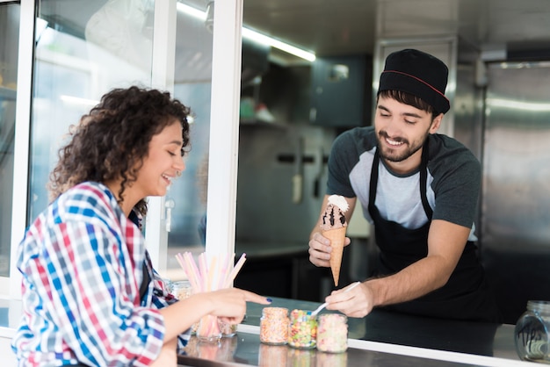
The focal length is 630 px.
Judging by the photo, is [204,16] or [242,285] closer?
[204,16]

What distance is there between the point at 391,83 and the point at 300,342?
96 centimetres

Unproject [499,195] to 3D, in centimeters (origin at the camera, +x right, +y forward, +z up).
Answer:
(149, 418, -8)

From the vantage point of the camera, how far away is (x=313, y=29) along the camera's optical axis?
4.16 m

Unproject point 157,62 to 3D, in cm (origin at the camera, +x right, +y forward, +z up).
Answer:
(-40, 217, 42)

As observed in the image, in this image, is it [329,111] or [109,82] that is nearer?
[109,82]

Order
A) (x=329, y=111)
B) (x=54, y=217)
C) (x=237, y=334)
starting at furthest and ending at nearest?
(x=329, y=111), (x=237, y=334), (x=54, y=217)

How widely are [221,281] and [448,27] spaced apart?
2.78 metres

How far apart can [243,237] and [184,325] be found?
4.38 metres

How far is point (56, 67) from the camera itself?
2477 mm

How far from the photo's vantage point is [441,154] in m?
2.34

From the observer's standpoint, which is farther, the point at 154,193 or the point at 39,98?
the point at 39,98

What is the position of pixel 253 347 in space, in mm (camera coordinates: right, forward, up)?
(-60, 1750, -455)

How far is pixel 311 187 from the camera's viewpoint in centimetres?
555

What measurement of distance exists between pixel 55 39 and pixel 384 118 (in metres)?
1.32

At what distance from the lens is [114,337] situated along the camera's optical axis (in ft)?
4.02

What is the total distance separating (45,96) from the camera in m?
2.48

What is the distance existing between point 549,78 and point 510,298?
1.46m

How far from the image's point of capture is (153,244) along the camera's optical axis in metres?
2.16

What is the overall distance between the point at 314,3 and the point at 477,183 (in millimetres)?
1684

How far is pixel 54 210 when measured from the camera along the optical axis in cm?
132

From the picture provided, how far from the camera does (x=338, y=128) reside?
5.43 m

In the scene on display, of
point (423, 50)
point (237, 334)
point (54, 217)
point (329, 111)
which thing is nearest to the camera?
point (54, 217)
